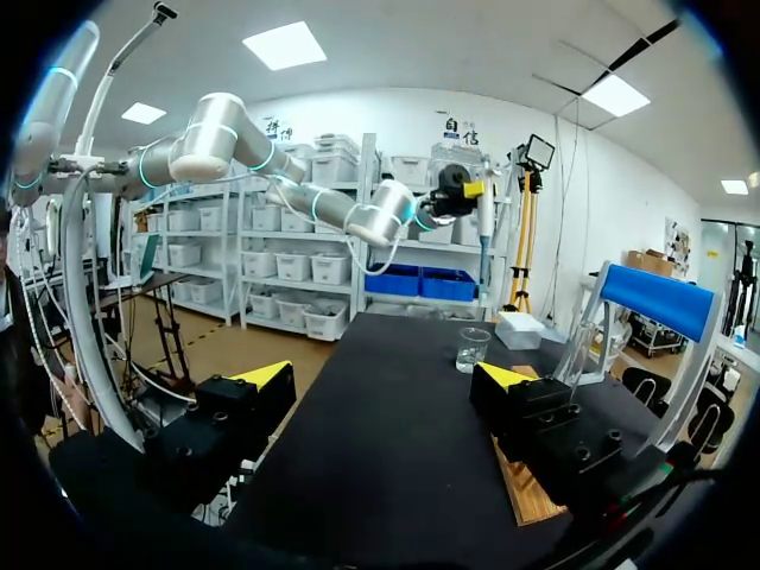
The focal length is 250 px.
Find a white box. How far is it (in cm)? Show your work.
Location: (330, 270)
Opposite edges: (330, 254), (330, 284)
Apparent span = 284 - 254 = 30 px
Real span: about 24.7 cm
Distance = focal length * real span / apparent span = 250 * 24.7 / 30 = 205.8 cm
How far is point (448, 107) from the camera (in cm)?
211.4
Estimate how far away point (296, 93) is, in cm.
220.5
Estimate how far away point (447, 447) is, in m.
0.28
